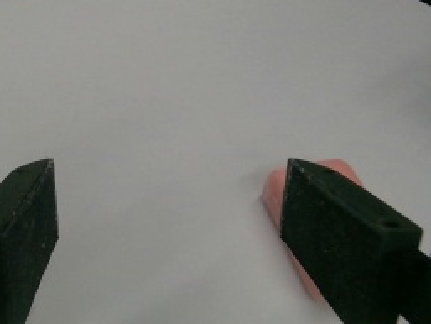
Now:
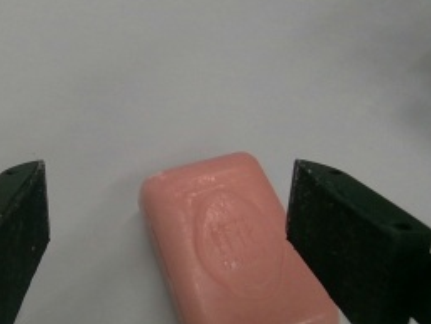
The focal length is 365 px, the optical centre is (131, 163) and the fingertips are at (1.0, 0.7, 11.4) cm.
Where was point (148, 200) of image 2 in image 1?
[277, 183]
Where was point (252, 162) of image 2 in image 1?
[347, 167]
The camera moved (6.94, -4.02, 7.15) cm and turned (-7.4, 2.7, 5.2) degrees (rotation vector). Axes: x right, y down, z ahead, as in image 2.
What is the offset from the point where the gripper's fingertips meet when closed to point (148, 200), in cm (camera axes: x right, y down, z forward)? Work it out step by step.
In image 1: (277, 183)
Lens distortion: small
Corrected for the turn = (277, 183) rotated by (7.4, -2.7, -5.2) degrees = (257, 124)
Shift in x = 257 - 148 = 109 px
Pixels from centre = 257 - 131 = 126 px
Depth = (focal length * move right - pixels from centre * move ahead) / shift = (365 * 6.94 - 126 * 7.15) / 109 = (2533.1 - 900.9) / 109 = 1632.2 / 109 = 15.0 cm
Right of the camera = (x - centre x) * depth / focal length = (148 - 131) * 15.0 / 365 = 0.7 cm
Down from the camera = (y - centre y) * depth / focal length = (200 - 163) * 15.0 / 365 = 1.5 cm
From the fingertips = (right, down, depth) - fingertips = (0.7, 1.5, 15.0) - (1.0, 0.7, 11.4) = (-0.3, 0.8, 3.6) cm
Between the fingers? no
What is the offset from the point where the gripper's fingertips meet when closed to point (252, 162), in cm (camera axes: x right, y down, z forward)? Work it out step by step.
In image 1: (347, 167)
Lens distortion: small
Corrected for the turn = (347, 167) rotated by (7.4, -2.7, -5.2) degrees = (324, 102)
Shift in x = 324 - 252 = 72 px
Pixels from centre = 324 - 131 = 193 px
Depth = (focal length * move right - pixels from centre * move ahead) / shift = (365 * 6.94 - 193 * 7.15) / 72 = (2533.1 - 1379.95) / 72 = 1153.15 / 72 = 16.0 cm
Right of the camera = (x - centre x) * depth / focal length = (252 - 131) * 16.0 / 365 = 5.3 cm
Down from the camera = (y - centre y) * depth / focal length = (162 - 163) * 16.0 / 365 = 0.0 cm
From the fingertips = (right, down, depth) - fingertips = (5.3, 0.0, 16.0) - (1.0, 0.7, 11.4) = (4.3, -0.7, 4.6) cm
Between the fingers? no
